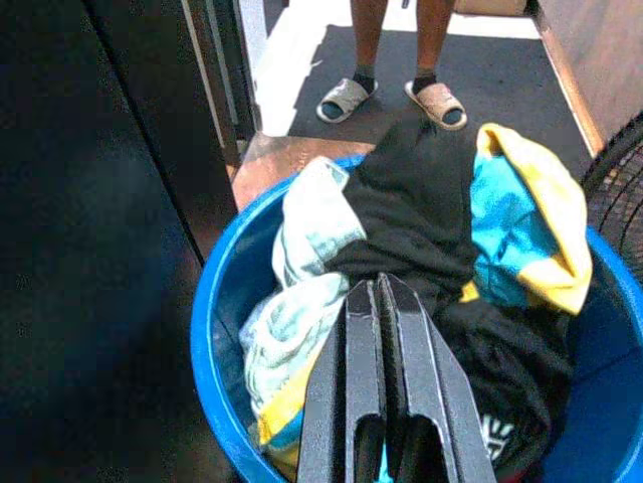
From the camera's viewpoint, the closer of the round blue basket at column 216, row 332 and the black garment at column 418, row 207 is the round blue basket.
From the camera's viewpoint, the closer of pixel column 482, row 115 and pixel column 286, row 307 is pixel column 286, row 307.
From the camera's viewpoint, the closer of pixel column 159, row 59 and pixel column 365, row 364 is pixel column 365, row 364.
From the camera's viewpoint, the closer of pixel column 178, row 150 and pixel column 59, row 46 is pixel column 59, row 46.
